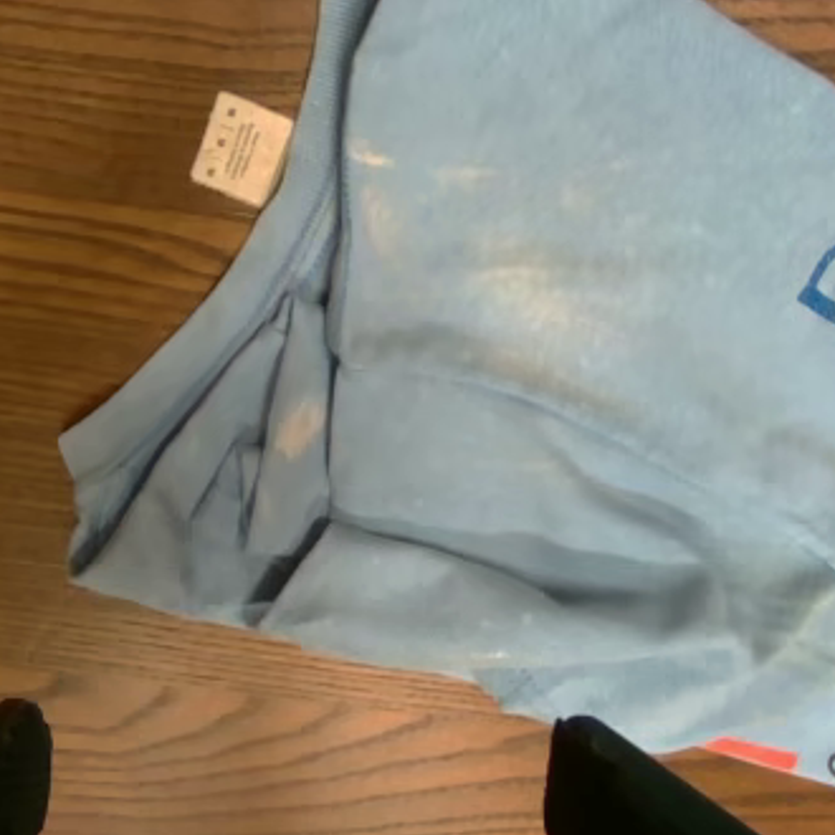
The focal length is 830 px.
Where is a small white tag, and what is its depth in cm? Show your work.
Position in the image: (241, 148)
Opposite edges: (225, 192), (259, 108)
Apparent size = √((259 − 225)² + (192 − 108)²) = 91 px
Physical size ≈ 2.6 cm
Distance = focal length × physical size ÷ apparent size = 830 × 2.6 ÷ 91 = 23.7 cm
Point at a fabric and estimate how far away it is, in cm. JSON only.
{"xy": [608, 428], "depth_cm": 26.5}
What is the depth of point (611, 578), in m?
0.281
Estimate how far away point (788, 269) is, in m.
0.250
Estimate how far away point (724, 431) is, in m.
0.266
